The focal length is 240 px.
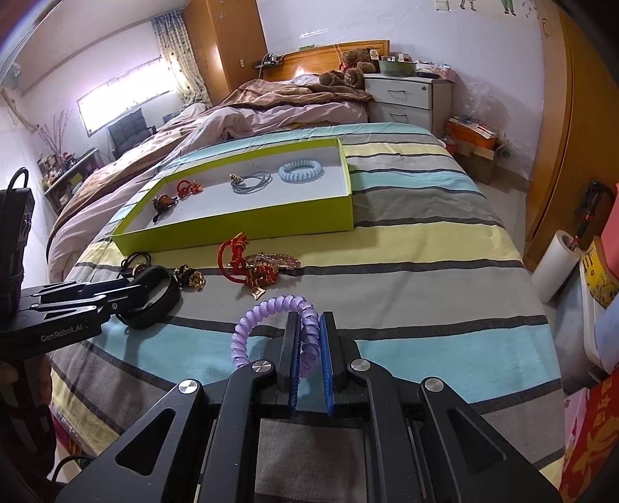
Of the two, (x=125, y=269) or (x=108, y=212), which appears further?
(x=108, y=212)

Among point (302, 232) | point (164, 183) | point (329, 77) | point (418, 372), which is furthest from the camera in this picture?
point (329, 77)

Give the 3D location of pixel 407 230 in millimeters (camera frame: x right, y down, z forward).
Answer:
(83, -24, 185)

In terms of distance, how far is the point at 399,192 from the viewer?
22.3cm

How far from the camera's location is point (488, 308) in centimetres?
12.2

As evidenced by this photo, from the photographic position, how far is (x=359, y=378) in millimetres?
68

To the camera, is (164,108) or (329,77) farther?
(164,108)

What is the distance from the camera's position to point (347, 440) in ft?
0.298

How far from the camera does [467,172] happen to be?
113.6 centimetres

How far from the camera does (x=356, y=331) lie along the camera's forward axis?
0.134 meters

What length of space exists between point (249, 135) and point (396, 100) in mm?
773

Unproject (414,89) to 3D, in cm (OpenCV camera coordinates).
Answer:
(52.3, -83.5, 85.7)

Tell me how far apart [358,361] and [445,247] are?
13.6 cm

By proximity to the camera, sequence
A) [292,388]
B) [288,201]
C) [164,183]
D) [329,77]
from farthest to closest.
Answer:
[329,77] → [164,183] → [288,201] → [292,388]

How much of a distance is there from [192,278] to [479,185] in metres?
1.495

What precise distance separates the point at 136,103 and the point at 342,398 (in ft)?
10.771

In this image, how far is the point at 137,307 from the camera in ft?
0.507

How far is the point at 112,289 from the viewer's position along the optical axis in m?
0.167

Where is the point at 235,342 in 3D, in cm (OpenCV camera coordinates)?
(-4.0, 4.6, 12.2)

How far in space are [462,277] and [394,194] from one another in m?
0.113

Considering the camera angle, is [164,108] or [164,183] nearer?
[164,183]

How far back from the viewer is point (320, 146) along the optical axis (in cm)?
28.4

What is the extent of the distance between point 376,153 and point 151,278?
31.3 cm
